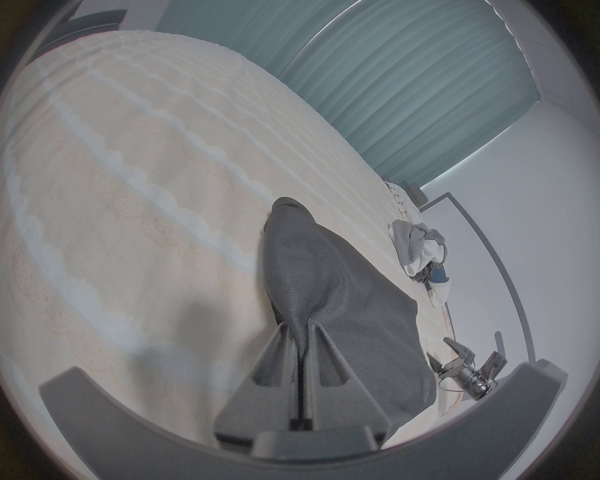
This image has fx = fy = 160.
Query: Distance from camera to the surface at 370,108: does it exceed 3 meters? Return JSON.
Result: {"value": false}
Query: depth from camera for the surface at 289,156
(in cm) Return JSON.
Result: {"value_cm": 23.9}
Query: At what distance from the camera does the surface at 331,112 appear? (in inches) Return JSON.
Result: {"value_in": 45.0}
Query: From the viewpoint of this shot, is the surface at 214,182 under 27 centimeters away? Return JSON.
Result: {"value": true}
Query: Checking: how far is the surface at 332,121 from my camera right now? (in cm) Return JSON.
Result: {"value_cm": 119.0}
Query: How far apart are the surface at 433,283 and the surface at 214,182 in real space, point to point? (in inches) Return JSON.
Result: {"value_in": 29.5}
